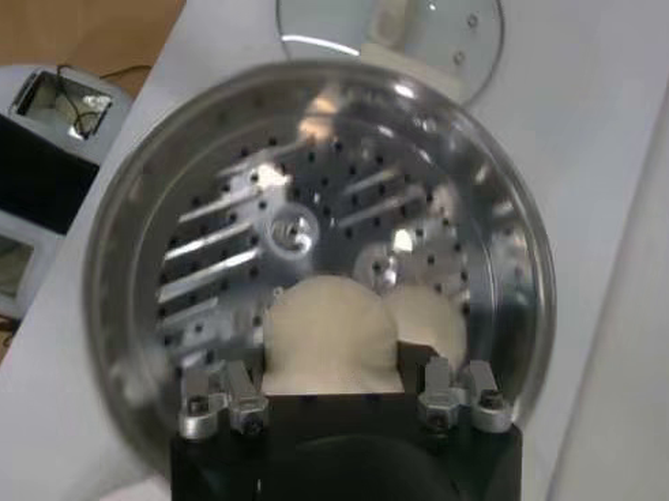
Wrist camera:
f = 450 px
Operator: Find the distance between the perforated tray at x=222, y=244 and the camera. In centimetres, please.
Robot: 35.1
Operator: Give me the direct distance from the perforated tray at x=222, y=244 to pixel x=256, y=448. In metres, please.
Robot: 0.232
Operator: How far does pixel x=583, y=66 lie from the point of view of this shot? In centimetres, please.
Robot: 58.1
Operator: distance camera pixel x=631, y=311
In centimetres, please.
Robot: 53.5
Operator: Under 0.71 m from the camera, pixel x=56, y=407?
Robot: Yes
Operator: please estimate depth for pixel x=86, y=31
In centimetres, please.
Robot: 130.3
